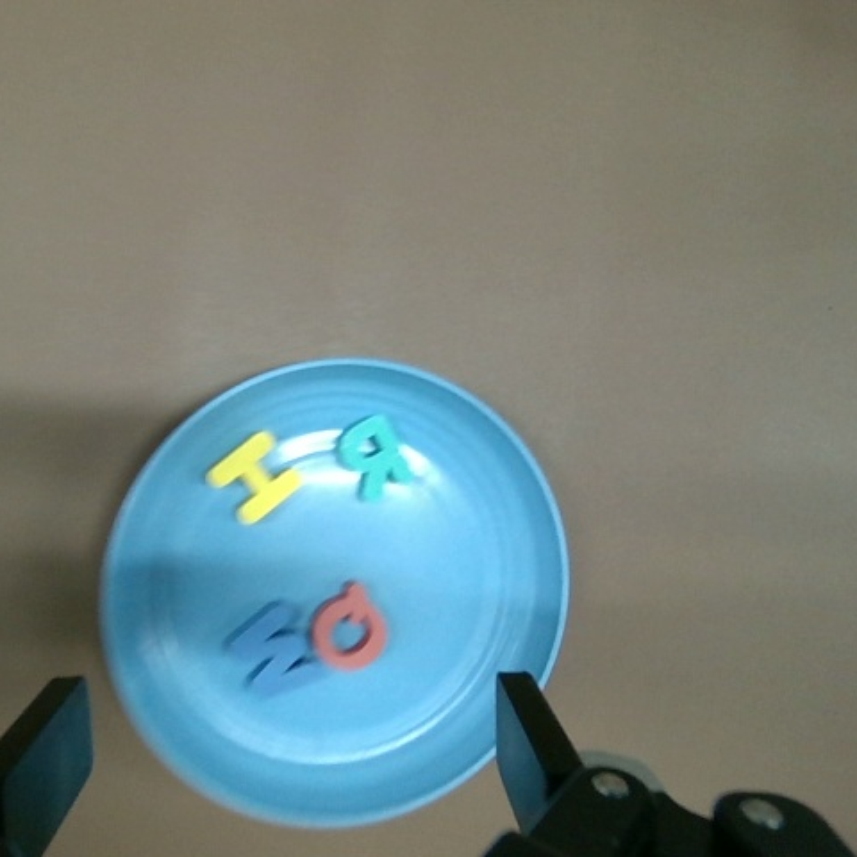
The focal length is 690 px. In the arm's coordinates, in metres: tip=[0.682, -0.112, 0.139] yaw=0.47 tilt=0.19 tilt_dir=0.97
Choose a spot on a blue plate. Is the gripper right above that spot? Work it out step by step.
Blue plate: at (306, 656)
Spot straight below the gripper: (259, 561)
Offset right in the picture ≈ 0.020 m
Offset up in the picture ≈ -0.043 m
Picture right, in the arm's axes = (cos(yaw), sin(yaw)) = (cos(0.47), sin(0.47)) = (0.892, 0.453)
Picture up, in the arm's axes = (-sin(yaw), cos(yaw)) = (-0.453, 0.892)
Move = offset right · picture right + offset up · picture up = 0.020 · (0.892, 0.453) + (-0.043) · (-0.453, 0.892) = (0.037, -0.029) m
Goal = tip + move = (0.682, -0.112) + (0.037, -0.029) = (0.719, -0.141) m
Length of the move = √(0.037² + (-0.029)²) = 0.047 m
Lined up (within 0.02 m)? 0.047 ≥ 0.02, so no
